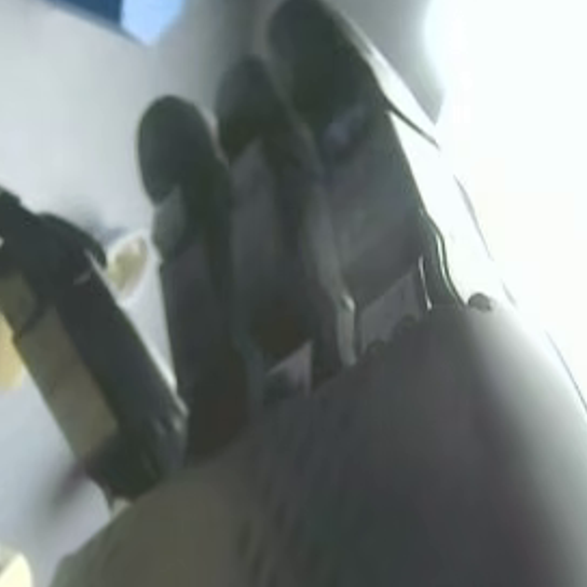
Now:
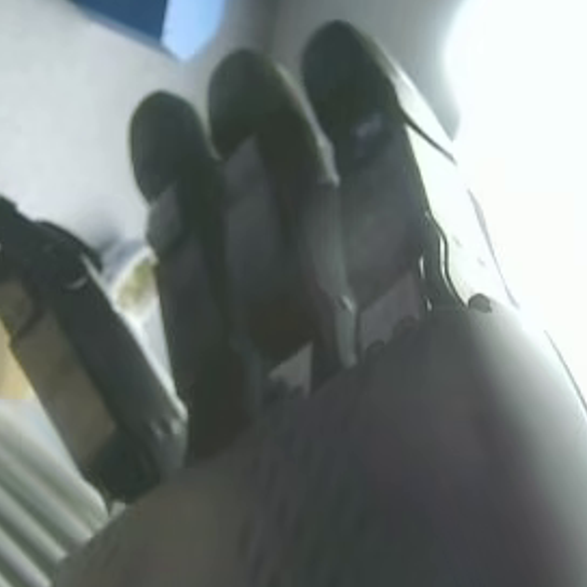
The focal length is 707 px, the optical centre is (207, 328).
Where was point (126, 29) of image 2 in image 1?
[88, 14]
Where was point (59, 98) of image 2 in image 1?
[25, 86]
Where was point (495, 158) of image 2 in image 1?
[480, 137]
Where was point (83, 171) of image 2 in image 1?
[56, 160]
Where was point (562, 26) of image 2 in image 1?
out of view
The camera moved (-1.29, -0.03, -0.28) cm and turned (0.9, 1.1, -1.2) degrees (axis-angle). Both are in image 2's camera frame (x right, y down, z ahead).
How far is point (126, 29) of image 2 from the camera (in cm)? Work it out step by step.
Same point in image 1: (88, 14)
Lens distortion: small
Corrected for the turn = (88, 14) rotated by (-0.9, -1.1, 1.2) degrees = (81, 24)
Shift in x = 81 − 126 = -45 px
Pixels from centre = 81 − 207 = -126 px
Depth = (focal length × move right − pixels from centre × move ahead) ÷ shift = (707 × (-1.29) − (-126) × (-0.28)) ÷ (-45) = (-912.03 − 35.28) ÷ (-45) = -947.31 ÷ (-45) = 21.1 cm
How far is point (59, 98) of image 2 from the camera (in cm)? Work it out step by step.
Same point in image 1: (25, 86)
Lens distortion: small
Corrected for the turn = (25, 86) rotated by (-0.9, -1.1, 1.2) degrees = (16, 93)
Shift in x = 16 − 59 = -43 px
Pixels from centre = 16 − 207 = -191 px
Depth = (focal length × move right − pixels from centre × move ahead) ÷ shift = (707 × (-1.29) − (-191) × (-0.28)) ÷ (-43) = (-912.03 − 53.48) ÷ (-43) = -965.51 ÷ (-43) = 22.5 cm
